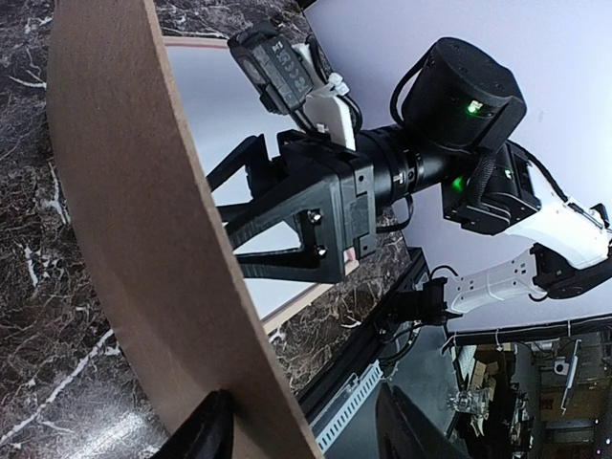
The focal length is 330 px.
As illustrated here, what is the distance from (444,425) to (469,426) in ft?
7.891

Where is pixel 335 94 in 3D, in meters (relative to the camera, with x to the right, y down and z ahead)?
(0.021, -0.076, 0.173)

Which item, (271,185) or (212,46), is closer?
(271,185)

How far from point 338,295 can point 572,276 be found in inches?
14.61

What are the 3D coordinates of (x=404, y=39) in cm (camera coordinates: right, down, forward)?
(24.7, -43.9, 64.1)

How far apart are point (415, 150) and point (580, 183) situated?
1.942 ft

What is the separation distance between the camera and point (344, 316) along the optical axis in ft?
1.804

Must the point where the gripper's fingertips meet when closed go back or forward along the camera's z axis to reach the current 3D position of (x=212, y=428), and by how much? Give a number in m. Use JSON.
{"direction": "back", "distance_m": 0.023}

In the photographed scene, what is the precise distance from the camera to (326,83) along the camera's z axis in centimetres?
17.0

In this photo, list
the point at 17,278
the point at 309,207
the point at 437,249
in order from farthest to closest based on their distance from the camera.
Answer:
the point at 437,249 → the point at 17,278 → the point at 309,207

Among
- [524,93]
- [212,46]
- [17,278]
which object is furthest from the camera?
[524,93]

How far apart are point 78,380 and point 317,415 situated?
0.351 metres

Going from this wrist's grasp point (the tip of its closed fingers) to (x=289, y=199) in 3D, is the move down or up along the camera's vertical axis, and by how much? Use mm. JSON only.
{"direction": "up", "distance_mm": 69}

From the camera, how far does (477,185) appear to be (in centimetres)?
21.6

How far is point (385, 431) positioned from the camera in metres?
0.078

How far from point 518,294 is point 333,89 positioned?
1.396 feet

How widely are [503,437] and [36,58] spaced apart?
151.00 inches

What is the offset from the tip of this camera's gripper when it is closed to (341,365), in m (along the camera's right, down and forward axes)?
(0.072, 0.173, 0.425)

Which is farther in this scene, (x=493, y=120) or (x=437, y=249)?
(x=437, y=249)

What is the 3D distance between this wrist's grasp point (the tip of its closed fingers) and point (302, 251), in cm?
10.4

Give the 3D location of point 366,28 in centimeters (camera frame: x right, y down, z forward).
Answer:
(16.7, -49.0, 68.1)

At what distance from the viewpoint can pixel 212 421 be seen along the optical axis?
0.236 ft

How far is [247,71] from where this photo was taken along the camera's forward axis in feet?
0.550

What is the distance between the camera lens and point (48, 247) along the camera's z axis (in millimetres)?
262

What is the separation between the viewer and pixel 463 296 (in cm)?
50.7

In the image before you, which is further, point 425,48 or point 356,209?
point 425,48

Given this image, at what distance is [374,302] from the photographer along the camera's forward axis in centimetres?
62.0
